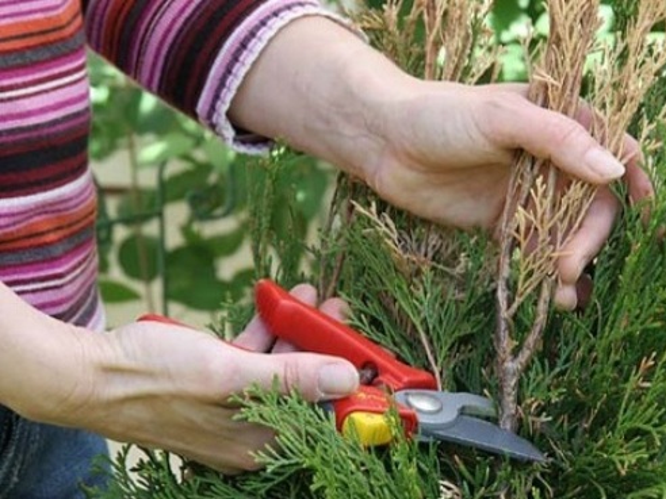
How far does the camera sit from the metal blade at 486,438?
108.7cm
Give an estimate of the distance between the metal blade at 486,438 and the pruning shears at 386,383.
6.1cm
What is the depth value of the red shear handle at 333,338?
114.9cm
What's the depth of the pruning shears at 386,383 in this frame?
112.1cm
